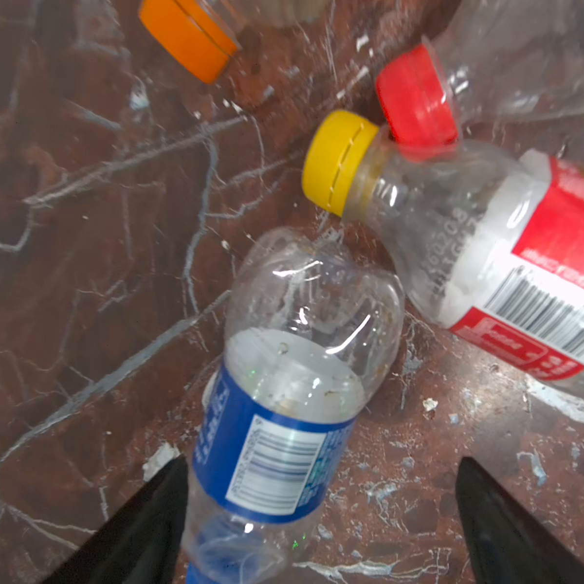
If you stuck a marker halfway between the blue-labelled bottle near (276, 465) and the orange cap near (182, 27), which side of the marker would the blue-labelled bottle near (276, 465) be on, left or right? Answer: Right
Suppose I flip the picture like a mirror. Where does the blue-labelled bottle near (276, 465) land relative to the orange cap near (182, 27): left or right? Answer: Left
